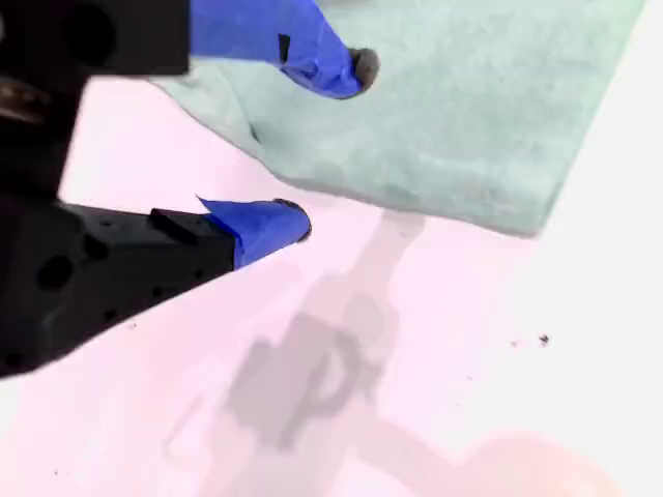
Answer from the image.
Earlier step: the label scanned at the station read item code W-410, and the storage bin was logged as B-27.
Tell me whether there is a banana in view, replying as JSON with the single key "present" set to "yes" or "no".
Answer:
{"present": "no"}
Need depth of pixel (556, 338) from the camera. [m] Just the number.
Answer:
0.135
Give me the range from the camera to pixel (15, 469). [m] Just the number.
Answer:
0.260
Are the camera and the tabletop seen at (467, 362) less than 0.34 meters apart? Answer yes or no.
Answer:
Yes
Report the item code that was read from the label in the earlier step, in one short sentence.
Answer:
The item code read from the label was W-410.
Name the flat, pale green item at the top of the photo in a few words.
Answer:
a piece of cloth
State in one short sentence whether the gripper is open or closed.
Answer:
The gripper is open.
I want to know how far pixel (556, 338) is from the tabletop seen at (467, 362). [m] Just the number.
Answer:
0.028
